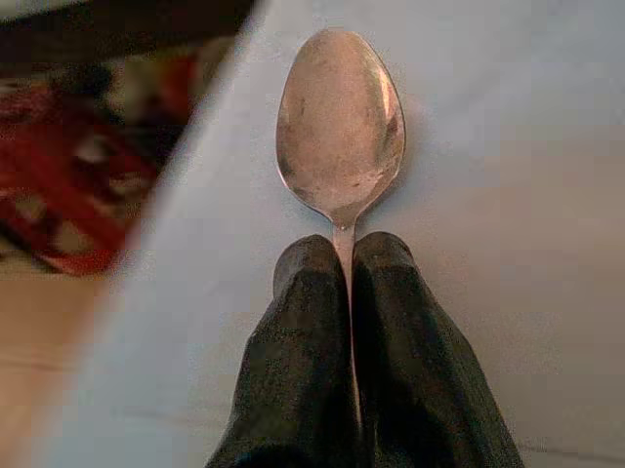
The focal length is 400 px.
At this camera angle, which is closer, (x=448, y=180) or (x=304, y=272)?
(x=304, y=272)

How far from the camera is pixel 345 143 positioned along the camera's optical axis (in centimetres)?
11.9

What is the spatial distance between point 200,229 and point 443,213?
8.1 centimetres

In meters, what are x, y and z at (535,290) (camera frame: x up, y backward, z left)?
(-0.016, -0.102, -0.058)

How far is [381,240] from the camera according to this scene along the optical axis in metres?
0.091

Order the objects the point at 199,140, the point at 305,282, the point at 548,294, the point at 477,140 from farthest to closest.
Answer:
the point at 199,140 > the point at 477,140 > the point at 548,294 > the point at 305,282

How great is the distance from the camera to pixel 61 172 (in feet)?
2.886

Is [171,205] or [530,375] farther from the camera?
[171,205]

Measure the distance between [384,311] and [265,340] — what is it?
0.066ft

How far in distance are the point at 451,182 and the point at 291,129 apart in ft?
0.173

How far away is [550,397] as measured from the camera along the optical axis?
0.086 m

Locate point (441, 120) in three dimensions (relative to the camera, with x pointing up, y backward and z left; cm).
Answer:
(3.9, -13.9, -4.6)

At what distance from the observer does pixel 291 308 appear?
0.217 feet

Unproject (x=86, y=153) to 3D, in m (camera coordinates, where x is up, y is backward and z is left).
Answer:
(0.178, -0.921, 0.529)

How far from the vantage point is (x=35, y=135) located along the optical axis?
83.6cm

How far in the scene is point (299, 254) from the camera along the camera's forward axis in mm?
86

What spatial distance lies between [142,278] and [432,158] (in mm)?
105

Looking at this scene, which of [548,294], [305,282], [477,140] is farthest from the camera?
[477,140]

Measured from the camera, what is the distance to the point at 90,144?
92.8 centimetres

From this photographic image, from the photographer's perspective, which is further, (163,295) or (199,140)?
(199,140)

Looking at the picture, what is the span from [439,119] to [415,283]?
0.088 m

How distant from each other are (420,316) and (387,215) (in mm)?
57

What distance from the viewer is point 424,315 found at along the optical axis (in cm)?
6.5
